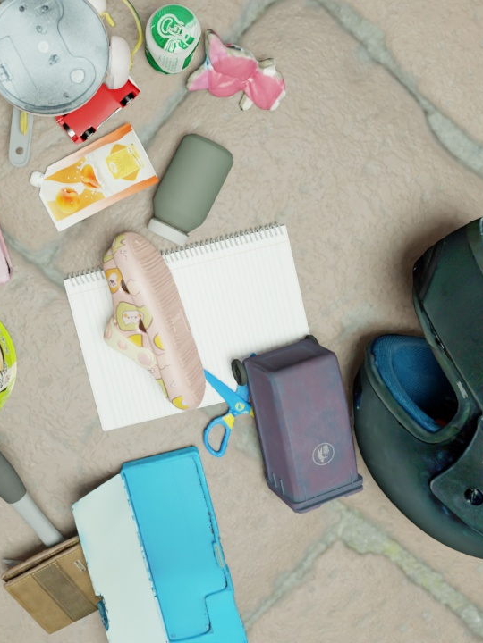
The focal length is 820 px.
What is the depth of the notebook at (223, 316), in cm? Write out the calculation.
Endpoints: (81, 354), (303, 297)
True size ≈ 24.9 cm
Size in the image = √((303 − 81)² + (354 − 297)²) = 229 px
Distance = focal length × true size / size in the image = 820 × 24.9 / 229 = 89.2 cm
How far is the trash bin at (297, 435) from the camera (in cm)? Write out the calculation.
Endpoints: (278, 347), (324, 503)
True size ≈ 17.1 cm
Size in the image = √((324 − 278)² + (503 − 347)²) = 163 px
Distance = focal length × true size / size in the image = 820 × 17.1 / 163 = 86.0 cm
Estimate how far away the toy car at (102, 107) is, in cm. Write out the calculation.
Endpoints: (65, 132), (134, 83)
True size ≈ 8.9 cm
Size in the image = √((134 − 65)² + (132 − 83)²) = 85 px
Distance = focal length × true size / size in the image = 820 × 8.9 / 85 = 85.9 cm
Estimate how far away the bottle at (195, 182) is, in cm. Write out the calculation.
Endpoints: (212, 140), (163, 238)
True size ≈ 11.4 cm
Size in the image = √((212 − 163)² + (238 − 140)²) = 110 px
Distance = focal length × true size / size in the image = 820 × 11.4 / 110 = 85.0 cm
